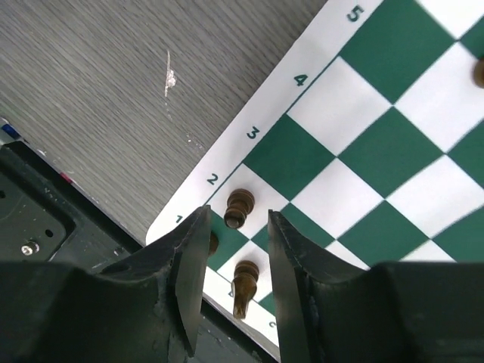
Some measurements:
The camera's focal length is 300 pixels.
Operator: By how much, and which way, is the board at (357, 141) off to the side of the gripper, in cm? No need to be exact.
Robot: 6 to the right
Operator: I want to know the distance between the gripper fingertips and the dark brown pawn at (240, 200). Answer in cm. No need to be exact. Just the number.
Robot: 2
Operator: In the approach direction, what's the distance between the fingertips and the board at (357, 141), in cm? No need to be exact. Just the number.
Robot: 3
